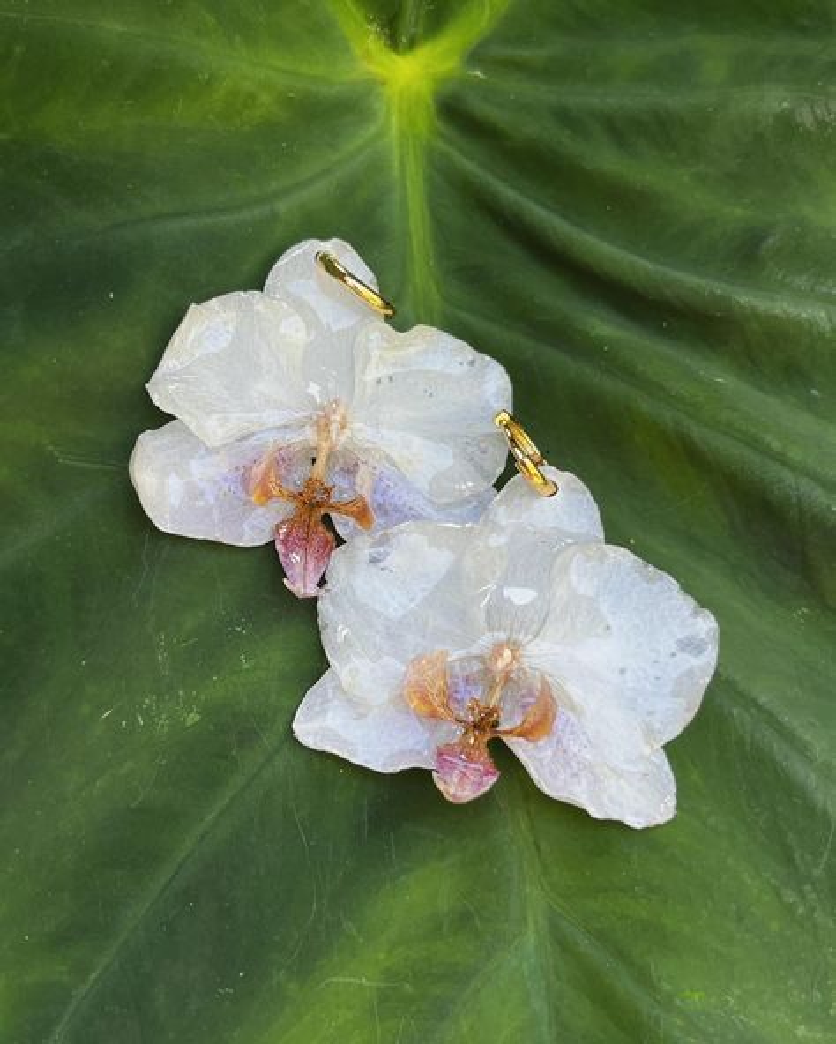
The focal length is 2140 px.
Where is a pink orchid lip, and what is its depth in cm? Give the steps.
Location: (304, 521)
Edges: (281, 450), (318, 593)
Apparent span = sqrt((318 - 281)^2 + (593 - 450)^2) = 148 px
Actual span: about 1.9 cm
Distance from the camera = focal length * actual span / apparent span = 2140 * 1.9 / 148 = 27.5 cm
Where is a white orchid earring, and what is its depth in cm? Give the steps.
Location: (512, 651)
Edges: (321, 623), (706, 683)
Apparent span = sqrt((706 - 321)^2 + (683 - 623)^2) = 390 px
Actual span: about 5.0 cm
Distance from the camera = focal length * actual span / apparent span = 2140 * 5.0 / 390 = 27.4 cm
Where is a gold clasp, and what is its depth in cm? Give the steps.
Location: (524, 454)
Edges: (500, 411), (549, 496)
Apparent span = sqrt((549 - 500)^2 + (496 - 411)^2) = 98 px
Actual span: about 1.3 cm
Distance from the camera = focal length * actual span / apparent span = 2140 * 1.3 / 98 = 28.4 cm
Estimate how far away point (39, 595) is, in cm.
27.8
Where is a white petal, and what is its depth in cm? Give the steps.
Location: (625, 644)
Edges: (563, 551), (681, 729)
Apparent span = sqrt((681 - 563)^2 + (729 - 551)^2) = 214 px
Actual span: about 2.7 cm
Distance from the camera = focal length * actual span / apparent span = 2140 * 2.7 / 214 = 27.0 cm
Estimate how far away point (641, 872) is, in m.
0.28
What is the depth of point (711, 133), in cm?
30.0
